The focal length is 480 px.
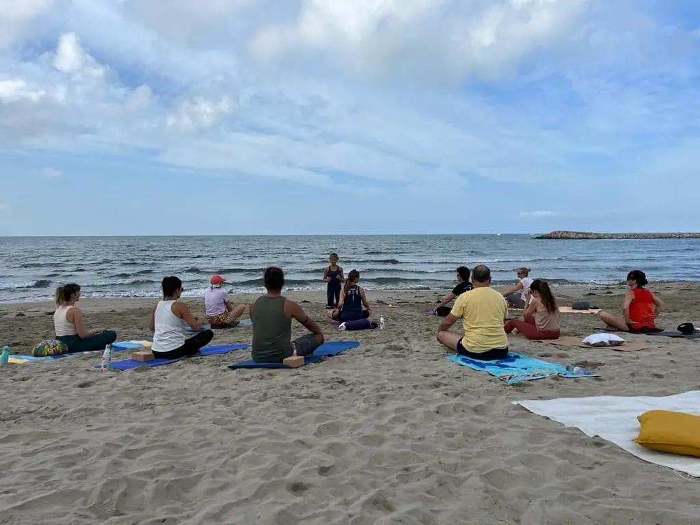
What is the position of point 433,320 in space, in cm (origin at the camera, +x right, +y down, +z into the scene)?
(186, 130, 1070)

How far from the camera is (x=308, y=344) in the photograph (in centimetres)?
643

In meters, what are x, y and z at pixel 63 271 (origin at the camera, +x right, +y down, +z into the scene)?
(-16.79, 0.50, 27.98)

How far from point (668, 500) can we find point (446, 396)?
7.07ft

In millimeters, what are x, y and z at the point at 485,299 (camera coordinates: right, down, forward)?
(1721, 475, 6078)

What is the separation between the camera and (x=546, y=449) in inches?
138

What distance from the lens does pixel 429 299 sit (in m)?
16.4

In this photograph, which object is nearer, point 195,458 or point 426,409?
point 195,458

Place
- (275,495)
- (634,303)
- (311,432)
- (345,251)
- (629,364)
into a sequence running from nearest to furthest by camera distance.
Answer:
(275,495) < (311,432) < (629,364) < (634,303) < (345,251)

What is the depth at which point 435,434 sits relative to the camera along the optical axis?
12.6ft

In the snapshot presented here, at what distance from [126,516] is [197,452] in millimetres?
822

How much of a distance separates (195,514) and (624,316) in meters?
8.15

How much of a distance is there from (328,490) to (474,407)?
1951 millimetres

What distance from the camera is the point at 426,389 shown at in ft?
16.5

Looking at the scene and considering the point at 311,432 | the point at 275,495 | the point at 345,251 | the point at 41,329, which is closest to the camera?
the point at 275,495

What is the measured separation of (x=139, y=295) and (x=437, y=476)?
18.9 metres

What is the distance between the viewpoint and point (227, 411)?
174 inches

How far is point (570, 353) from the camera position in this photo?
267 inches

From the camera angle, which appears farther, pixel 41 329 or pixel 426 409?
pixel 41 329

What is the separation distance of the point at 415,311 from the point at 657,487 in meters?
9.77

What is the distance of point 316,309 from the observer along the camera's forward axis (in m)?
13.4

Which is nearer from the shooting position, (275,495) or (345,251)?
(275,495)

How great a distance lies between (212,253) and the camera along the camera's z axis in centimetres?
4528
